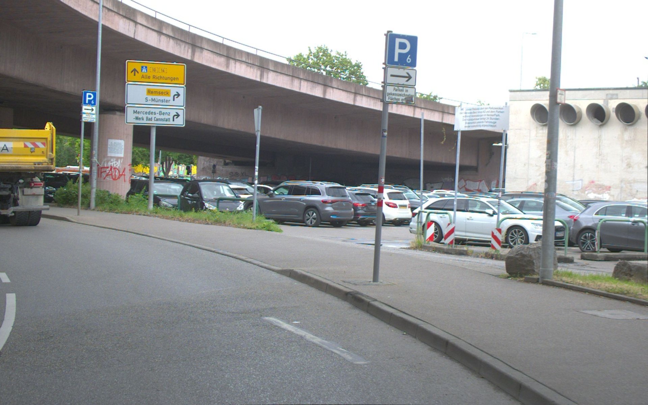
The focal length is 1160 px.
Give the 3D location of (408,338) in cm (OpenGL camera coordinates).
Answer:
(83, -134, -1114)

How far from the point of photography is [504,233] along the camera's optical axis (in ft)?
88.3

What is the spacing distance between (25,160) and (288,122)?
126 feet

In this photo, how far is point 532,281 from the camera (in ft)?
53.6

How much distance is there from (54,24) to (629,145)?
27783mm

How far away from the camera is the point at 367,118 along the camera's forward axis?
72.0 meters

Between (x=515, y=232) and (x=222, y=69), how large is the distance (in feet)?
99.1

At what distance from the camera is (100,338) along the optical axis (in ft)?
36.4

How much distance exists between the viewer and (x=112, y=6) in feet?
132

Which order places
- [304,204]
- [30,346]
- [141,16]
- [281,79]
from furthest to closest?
1. [281,79]
2. [141,16]
3. [304,204]
4. [30,346]

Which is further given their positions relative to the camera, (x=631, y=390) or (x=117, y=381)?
(x=117, y=381)

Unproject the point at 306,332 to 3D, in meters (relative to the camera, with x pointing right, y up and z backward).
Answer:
(-0.15, -1.34, -11.59)

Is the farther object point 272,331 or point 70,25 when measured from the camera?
point 70,25

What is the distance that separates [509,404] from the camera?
7936 mm

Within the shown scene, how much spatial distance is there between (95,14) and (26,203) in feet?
51.9

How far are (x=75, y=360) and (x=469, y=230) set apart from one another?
81.0 ft

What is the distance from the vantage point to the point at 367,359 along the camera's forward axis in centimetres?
975

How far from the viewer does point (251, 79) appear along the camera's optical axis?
189ft

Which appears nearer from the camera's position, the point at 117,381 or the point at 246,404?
the point at 246,404

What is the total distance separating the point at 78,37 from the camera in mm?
48470

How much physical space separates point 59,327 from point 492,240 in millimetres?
22543

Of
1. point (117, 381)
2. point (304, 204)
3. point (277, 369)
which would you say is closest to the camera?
point (117, 381)

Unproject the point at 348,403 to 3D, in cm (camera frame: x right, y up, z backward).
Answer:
(18, -140, -796)
